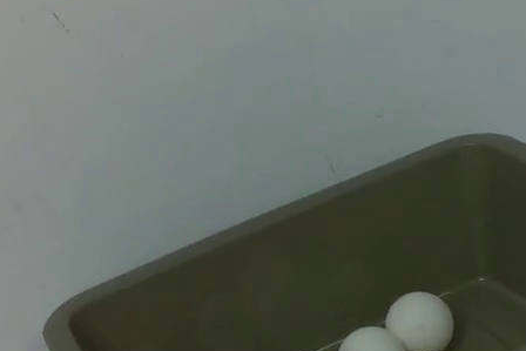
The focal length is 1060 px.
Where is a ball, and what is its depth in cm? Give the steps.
Pixel: (418, 321)
Edges: (398, 298), (446, 346)
Apparent size = √((446 - 398)² + (346 - 298)²) = 68 px
Actual size ≈ 3.9 cm
Depth = focal length · actual size / apparent size = 1060 · 3.9 / 68 = 60.8 cm
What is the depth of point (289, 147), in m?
0.643
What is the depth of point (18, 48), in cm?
54.5
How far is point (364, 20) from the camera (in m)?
0.630
